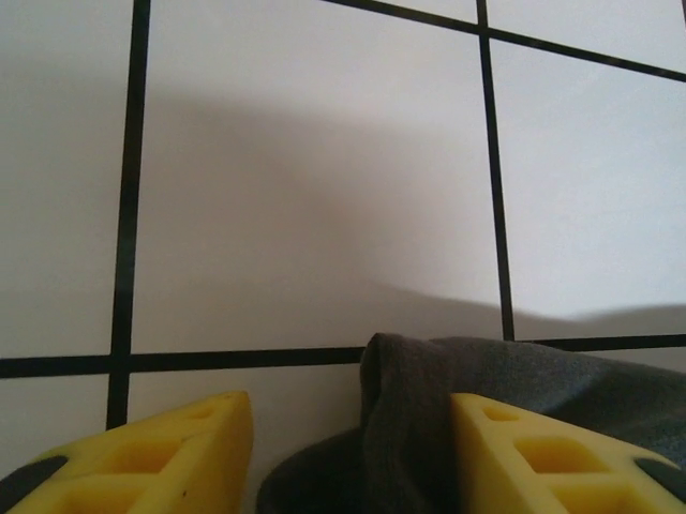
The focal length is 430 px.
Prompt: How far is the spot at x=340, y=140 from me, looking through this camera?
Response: Roughly 0.112 meters

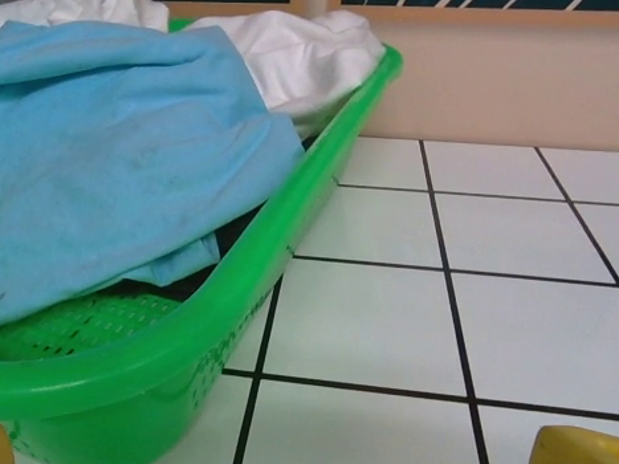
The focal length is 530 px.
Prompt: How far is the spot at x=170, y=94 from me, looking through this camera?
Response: Roughly 0.291 meters

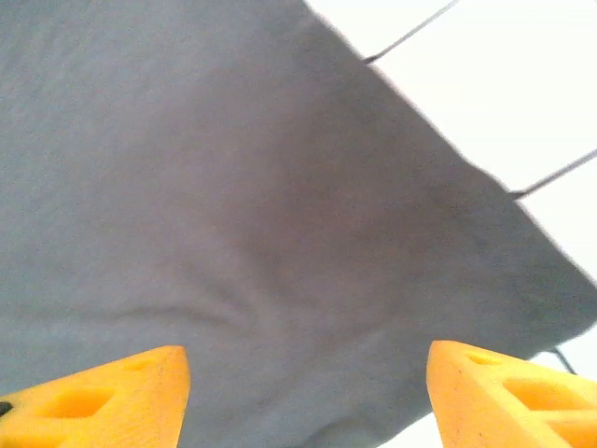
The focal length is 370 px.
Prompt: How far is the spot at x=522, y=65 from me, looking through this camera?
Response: Roughly 0.168 meters

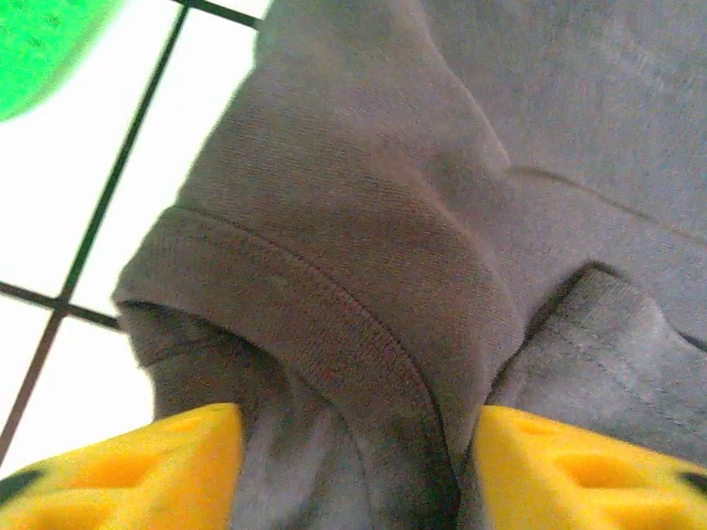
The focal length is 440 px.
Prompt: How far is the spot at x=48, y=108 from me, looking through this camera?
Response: Roughly 0.127 meters

